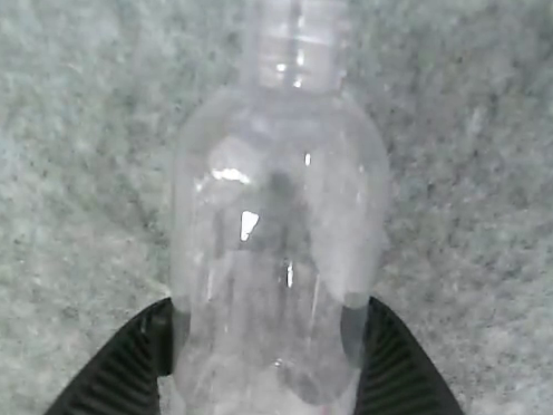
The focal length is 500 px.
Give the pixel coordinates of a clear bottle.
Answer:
(277, 241)

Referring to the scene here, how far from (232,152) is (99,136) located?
3.5 cm

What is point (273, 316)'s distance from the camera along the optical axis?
12.9 cm

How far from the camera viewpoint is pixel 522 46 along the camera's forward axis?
0.117 metres

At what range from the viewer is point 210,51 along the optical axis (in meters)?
0.119

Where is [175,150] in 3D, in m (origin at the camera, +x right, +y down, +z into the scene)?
(-0.025, -0.014, 0.125)

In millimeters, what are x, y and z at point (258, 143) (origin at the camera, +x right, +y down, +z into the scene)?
(-4, -15, 116)

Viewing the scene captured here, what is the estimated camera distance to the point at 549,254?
13.4 cm

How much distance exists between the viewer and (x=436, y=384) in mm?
95

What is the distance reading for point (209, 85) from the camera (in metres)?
0.120

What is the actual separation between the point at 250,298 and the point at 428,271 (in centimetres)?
5.0

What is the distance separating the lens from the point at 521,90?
0.395 ft

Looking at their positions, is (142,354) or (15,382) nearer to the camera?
(142,354)

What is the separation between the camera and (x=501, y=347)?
0.143 metres
